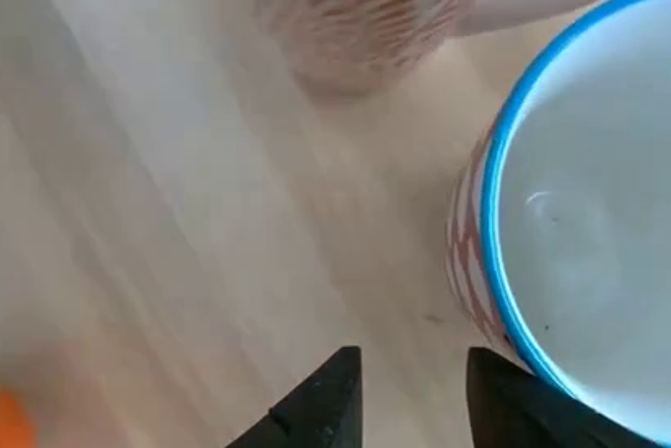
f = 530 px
Estimate the distance from the fingertips to the orange round ceramic mug at pixel (357,31). A rough figure will do.
4 inches
